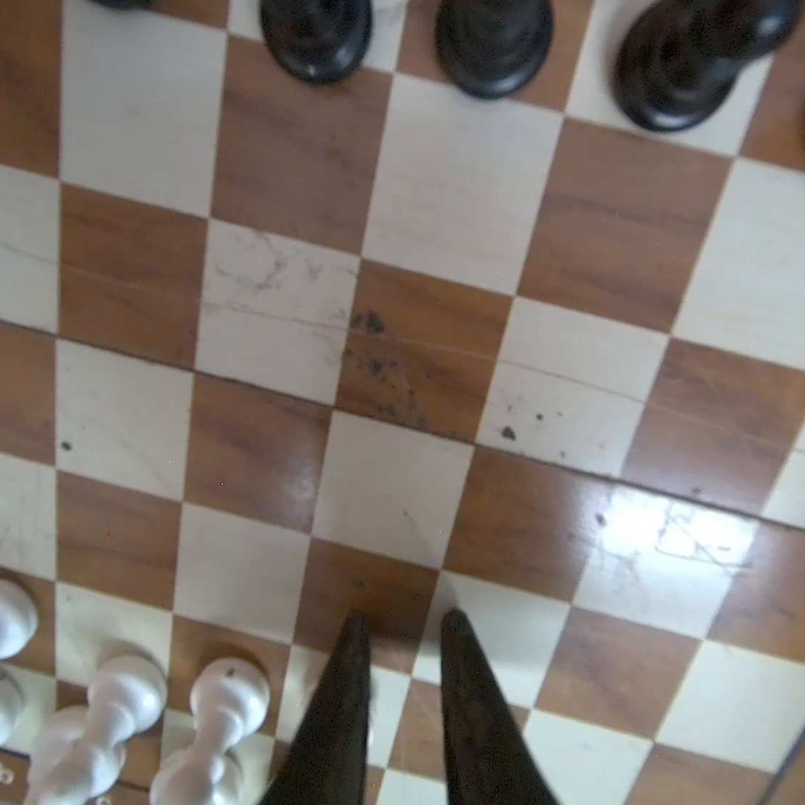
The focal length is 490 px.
Q1. Gripper's leading side when heading for the cream-white pawn at [79, 746], camera view: right or left?
A1. Left

Q2. Would a small rightward shift of the gripper, as seen by the wrist camera, take it toward or away from the cream-white pawn at [79, 746]?
A2. Away from

